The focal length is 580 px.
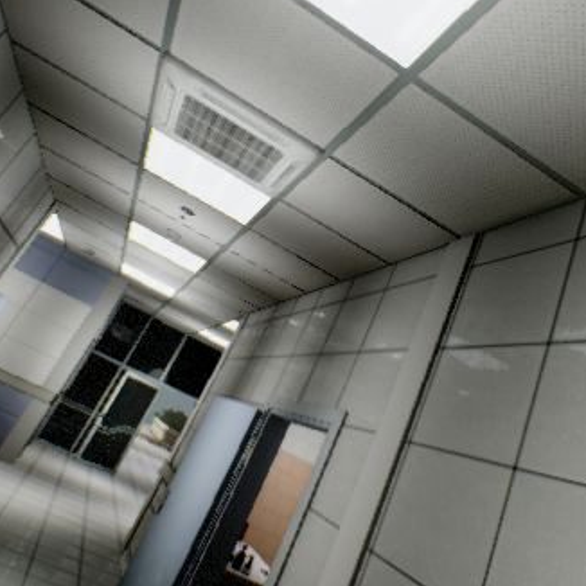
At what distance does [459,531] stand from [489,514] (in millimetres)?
174

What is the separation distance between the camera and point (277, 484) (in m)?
8.80

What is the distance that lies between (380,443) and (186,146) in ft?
7.32

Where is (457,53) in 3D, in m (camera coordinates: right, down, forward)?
(0.61, -0.89, 1.95)

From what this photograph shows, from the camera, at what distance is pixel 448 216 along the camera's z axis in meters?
3.18

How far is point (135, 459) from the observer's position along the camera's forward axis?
18.6 metres

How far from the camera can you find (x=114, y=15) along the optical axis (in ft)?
9.33

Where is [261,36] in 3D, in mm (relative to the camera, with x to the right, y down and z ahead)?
(-138, -1139, 2429)

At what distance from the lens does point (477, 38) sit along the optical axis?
1842 millimetres

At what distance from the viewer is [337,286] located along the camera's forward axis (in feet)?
17.7

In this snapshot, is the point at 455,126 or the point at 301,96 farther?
the point at 301,96

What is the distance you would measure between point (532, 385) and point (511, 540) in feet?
1.78

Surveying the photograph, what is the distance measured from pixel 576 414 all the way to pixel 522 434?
27 centimetres

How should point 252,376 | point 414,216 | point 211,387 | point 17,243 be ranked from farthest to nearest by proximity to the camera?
point 211,387 > point 17,243 > point 252,376 > point 414,216

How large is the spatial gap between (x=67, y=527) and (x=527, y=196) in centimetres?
767

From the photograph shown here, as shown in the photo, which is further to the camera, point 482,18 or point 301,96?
point 301,96

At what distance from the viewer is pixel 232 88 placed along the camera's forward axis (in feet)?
9.76

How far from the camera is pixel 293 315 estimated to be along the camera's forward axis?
251 inches

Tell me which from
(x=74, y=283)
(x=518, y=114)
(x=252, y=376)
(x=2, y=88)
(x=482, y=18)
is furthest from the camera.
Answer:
(x=74, y=283)

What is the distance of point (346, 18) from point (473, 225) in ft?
4.96

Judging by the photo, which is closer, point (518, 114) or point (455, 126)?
point (518, 114)

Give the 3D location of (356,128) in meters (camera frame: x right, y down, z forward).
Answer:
(0.33, -0.84, 2.79)

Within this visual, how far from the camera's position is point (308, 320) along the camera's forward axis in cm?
573
